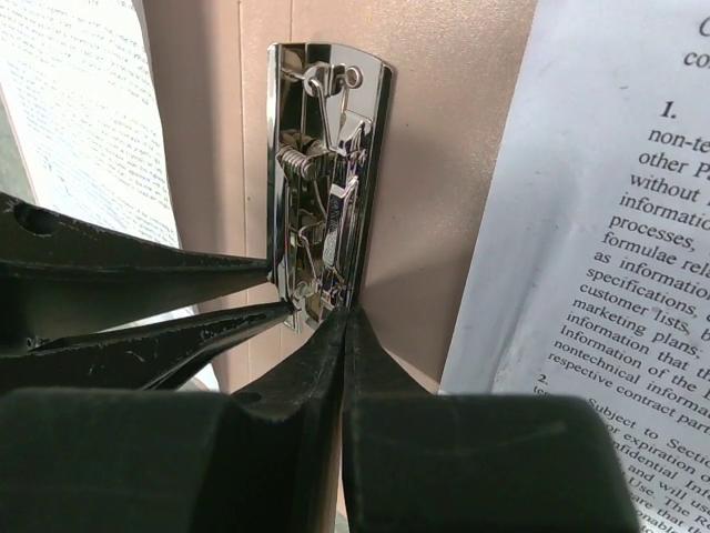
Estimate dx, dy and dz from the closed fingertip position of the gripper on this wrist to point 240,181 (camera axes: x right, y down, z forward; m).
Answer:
(-0.040, -0.049, 0.011)

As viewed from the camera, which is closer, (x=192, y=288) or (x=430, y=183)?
(x=430, y=183)

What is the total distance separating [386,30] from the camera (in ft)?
0.338

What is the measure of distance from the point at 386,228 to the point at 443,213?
0.064ft

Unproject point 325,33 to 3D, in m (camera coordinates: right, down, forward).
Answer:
(-0.010, -0.060, 0.114)

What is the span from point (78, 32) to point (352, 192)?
15.8 cm

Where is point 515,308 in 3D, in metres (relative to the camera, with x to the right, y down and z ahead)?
(0.039, 0.011, 0.111)

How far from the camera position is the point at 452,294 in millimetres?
122

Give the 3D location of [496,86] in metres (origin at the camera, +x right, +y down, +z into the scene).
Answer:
(0.028, -0.038, 0.093)

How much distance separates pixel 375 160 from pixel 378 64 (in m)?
0.024

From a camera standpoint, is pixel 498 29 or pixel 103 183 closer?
pixel 498 29

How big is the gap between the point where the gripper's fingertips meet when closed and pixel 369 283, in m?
0.017

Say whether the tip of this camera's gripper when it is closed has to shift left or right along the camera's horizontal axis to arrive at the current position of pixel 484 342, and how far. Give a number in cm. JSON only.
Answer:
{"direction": "right", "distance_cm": 3.9}

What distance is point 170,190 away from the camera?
19.3 cm

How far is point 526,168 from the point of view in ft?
0.314

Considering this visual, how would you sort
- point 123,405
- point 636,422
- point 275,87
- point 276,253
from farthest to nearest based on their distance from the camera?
point 276,253 → point 275,87 → point 636,422 → point 123,405

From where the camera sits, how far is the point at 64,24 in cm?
19.3

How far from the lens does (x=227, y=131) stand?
0.502 feet

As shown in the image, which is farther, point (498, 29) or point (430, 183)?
point (430, 183)

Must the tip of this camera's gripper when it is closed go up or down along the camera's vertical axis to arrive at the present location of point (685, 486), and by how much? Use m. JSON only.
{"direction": "down", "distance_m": 0.034}

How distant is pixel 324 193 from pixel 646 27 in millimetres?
86

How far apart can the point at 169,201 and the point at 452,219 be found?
13.9 centimetres

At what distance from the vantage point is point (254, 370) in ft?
0.692

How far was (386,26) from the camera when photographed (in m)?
0.102

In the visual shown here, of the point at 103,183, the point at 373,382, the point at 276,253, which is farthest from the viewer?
the point at 103,183

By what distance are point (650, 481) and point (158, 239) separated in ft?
0.716

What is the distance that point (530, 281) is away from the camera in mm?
106
